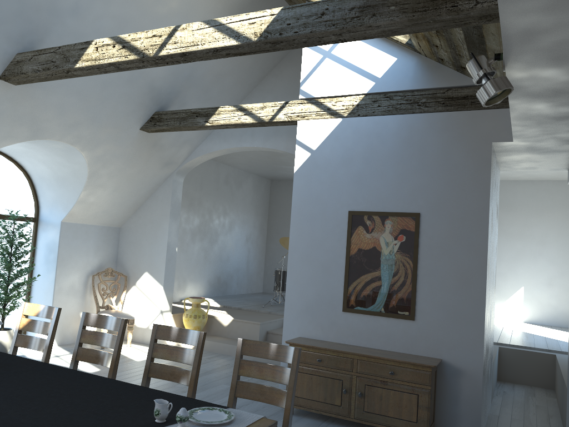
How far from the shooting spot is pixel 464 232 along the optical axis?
15.3ft

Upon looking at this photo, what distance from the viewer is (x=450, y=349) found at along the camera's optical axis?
460 centimetres

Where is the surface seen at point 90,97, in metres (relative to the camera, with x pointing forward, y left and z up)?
(5.70, 2.24, 1.34)

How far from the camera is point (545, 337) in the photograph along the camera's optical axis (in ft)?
26.7

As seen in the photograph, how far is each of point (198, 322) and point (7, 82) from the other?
4.42 meters

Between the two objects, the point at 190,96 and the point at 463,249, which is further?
the point at 190,96

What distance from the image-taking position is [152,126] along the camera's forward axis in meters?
6.52

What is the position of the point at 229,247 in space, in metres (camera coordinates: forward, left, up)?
(11.30, 1.26, -0.77)

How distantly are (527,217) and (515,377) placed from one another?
437cm

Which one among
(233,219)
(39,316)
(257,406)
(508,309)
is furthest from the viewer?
(233,219)

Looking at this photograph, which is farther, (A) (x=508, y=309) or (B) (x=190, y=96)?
(A) (x=508, y=309)

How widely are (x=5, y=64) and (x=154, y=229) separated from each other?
364cm

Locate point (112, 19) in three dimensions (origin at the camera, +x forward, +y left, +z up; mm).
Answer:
(5059, 1766, 1988)

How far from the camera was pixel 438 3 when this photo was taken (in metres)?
2.99

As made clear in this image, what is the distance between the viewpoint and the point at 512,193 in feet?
34.1

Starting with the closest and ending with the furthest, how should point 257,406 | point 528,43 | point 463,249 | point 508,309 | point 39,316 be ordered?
1. point 528,43
2. point 39,316
3. point 463,249
4. point 257,406
5. point 508,309

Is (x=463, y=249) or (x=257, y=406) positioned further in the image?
(x=257, y=406)

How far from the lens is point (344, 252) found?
515 centimetres

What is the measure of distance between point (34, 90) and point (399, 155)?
3872 millimetres

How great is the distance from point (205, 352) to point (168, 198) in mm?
2477

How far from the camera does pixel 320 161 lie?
5378 millimetres

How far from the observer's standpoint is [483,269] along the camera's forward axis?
4547 millimetres

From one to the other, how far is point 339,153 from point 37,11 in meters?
3.20
